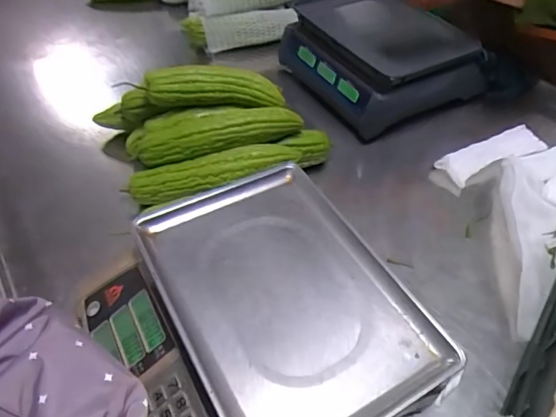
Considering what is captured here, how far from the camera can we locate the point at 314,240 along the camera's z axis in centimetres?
54.8

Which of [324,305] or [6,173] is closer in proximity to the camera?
[324,305]

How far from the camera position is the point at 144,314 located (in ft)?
1.71

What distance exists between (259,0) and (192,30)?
170 mm

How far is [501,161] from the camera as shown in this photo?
786mm

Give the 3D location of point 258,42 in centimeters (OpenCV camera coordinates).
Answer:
(-4.5, -39.2, 104.3)

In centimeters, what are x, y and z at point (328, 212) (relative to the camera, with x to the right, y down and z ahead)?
(6.5, 0.6, 56.8)

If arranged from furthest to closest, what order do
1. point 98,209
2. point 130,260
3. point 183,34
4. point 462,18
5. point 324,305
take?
point 183,34 > point 462,18 > point 98,209 > point 130,260 > point 324,305

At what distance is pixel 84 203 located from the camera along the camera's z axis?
0.72 metres

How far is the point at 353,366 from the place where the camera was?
0.45 m

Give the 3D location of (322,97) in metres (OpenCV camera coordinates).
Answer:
(0.091, -0.226, 0.907)

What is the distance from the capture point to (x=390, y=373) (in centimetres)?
44.4

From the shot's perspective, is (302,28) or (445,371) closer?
(445,371)

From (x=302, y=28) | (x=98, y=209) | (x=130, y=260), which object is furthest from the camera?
(x=302, y=28)

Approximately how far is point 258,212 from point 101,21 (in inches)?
32.12

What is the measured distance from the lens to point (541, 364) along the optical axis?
0.49m

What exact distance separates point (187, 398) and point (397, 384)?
21.2 cm

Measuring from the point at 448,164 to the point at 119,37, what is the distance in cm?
78.8

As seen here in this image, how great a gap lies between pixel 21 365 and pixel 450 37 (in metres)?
0.86

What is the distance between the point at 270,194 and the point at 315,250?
0.356 feet

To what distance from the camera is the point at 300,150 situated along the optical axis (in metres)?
0.74

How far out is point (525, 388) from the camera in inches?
19.00
